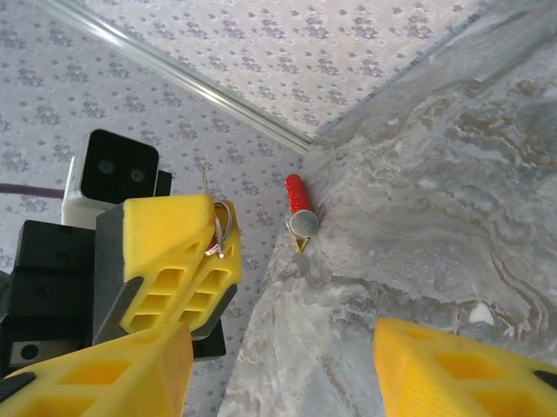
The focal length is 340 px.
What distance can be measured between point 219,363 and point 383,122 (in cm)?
58.7

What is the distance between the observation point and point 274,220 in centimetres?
86.1

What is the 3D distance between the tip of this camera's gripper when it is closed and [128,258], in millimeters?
64

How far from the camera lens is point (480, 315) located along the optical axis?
0.936 ft

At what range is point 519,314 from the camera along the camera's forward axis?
25.9cm

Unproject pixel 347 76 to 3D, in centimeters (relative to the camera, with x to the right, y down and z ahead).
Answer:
(13.8, -27.1, 68.9)

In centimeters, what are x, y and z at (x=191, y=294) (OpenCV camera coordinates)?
(-3.6, 3.5, 13.8)

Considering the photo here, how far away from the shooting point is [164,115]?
0.802 m

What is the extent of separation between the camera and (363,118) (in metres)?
0.664

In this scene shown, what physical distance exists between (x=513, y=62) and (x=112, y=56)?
31.03 inches

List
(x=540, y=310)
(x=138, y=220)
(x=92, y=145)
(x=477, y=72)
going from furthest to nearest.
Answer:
(x=477, y=72), (x=540, y=310), (x=92, y=145), (x=138, y=220)

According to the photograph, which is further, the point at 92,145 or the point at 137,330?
the point at 92,145

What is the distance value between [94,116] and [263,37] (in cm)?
40.3

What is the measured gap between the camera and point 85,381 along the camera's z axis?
0.072 metres

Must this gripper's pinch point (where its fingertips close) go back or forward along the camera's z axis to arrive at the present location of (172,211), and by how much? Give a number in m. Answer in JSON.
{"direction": "forward", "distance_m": 0.035}

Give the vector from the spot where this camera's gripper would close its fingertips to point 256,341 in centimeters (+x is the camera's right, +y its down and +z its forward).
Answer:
(-4.6, 22.2, 56.2)

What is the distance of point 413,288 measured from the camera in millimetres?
364

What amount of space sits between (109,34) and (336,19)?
53.0cm

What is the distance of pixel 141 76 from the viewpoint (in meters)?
0.799

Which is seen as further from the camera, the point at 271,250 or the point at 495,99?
the point at 271,250

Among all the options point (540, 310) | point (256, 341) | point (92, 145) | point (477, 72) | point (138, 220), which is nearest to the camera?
point (138, 220)

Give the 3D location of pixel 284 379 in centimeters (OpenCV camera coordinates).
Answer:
(0.7, 25.8, 51.0)

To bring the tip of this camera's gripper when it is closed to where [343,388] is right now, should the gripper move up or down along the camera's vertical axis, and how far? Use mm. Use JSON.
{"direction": "down", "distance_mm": 174}

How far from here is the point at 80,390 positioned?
0.060m

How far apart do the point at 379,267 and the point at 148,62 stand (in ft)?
2.336

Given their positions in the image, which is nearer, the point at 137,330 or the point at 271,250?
the point at 137,330

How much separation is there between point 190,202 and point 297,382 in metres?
0.431
